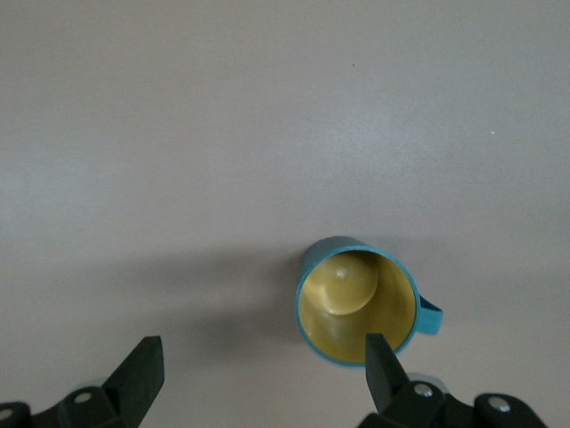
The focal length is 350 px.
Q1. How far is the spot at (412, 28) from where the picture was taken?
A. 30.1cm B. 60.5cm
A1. A.

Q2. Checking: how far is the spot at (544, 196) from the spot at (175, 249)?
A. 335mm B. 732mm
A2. A.

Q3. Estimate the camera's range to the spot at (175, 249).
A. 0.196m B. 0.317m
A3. B.

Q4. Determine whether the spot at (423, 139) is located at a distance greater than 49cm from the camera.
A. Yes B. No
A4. B.

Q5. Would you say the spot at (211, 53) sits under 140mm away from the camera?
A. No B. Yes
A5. A.

